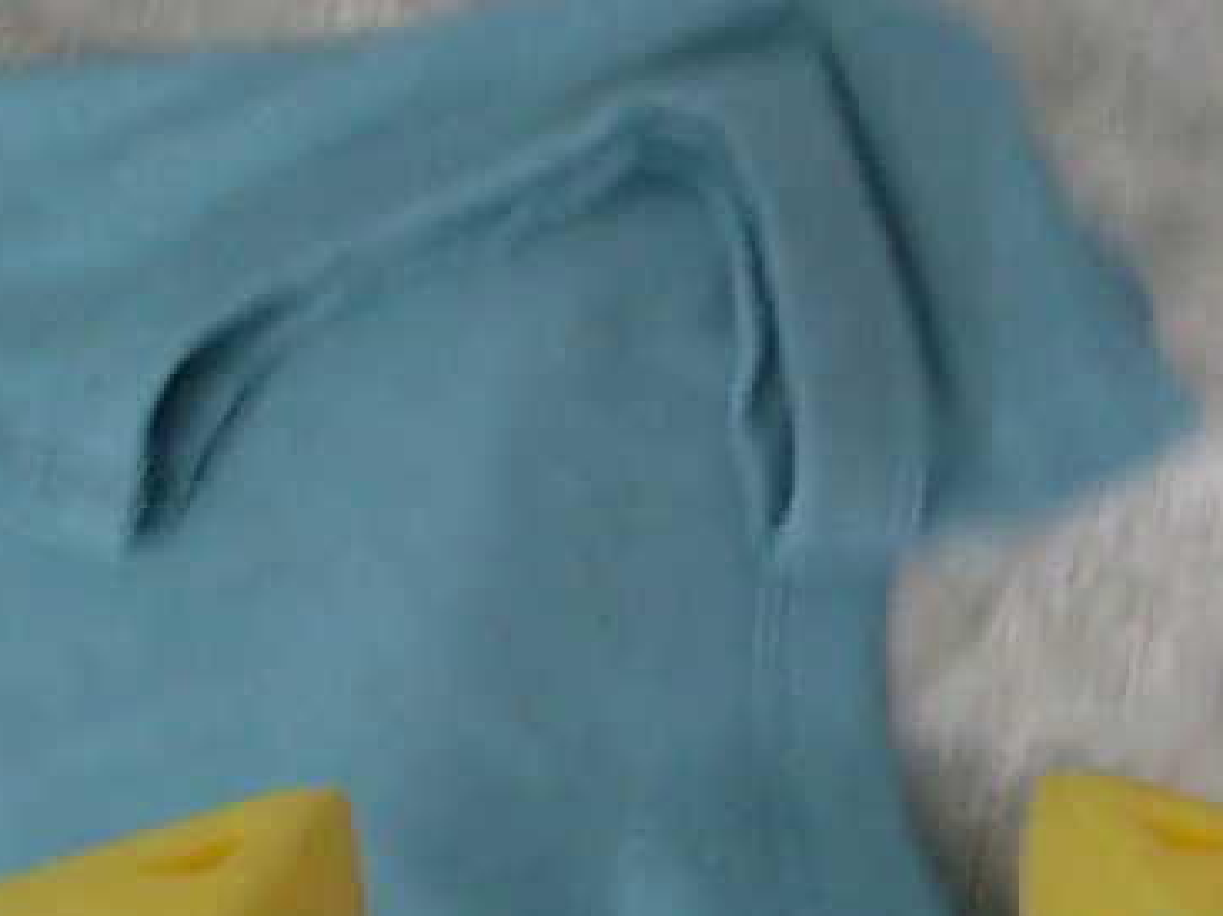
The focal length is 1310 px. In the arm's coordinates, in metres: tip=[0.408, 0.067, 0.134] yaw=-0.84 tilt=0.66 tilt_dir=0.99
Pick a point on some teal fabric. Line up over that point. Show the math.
Teal fabric: at (446, 422)
Spot straight below the gripper: (831, 712)
Gap right in the image ≈ -0.065 m
Gap up in the image ≈ 0.049 m
Image right, in the arm's axes = (cos(yaw), sin(yaw)) = (cos(-0.84), sin(-0.84)) = (0.667, -0.745)
Image up, in the arm's axes = (-sin(yaw), cos(yaw)) = (0.745, 0.667)
Move = gap right × image right + gap up × image up = -0.065 × (0.667, -0.745) + 0.049 × (0.745, 0.667) = (-0.007, 0.081) m
New position = tip + move = (0.408, 0.067) + (-0.007, 0.081) = (0.401, 0.148) m
Distance to move = √((-0.007)² + 0.081²) = 0.081 m
Lined up before moving (within 0.02 m)? 0.081 ≥ 0.02, so no
